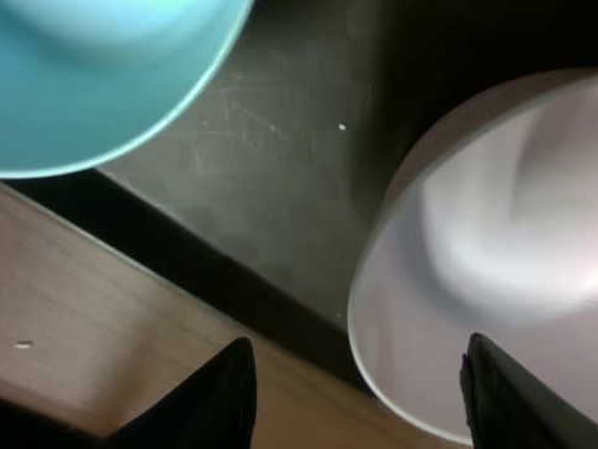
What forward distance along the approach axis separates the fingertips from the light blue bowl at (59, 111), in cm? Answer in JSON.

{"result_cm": 2.8}

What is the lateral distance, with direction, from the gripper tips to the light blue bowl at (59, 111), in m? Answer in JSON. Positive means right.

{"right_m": -0.072}

